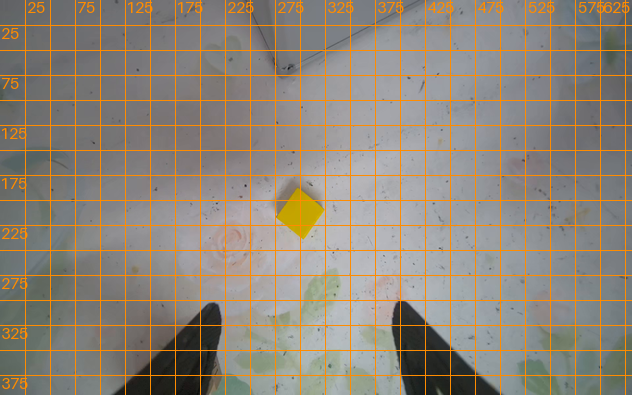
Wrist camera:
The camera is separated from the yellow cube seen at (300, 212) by 19 cm.
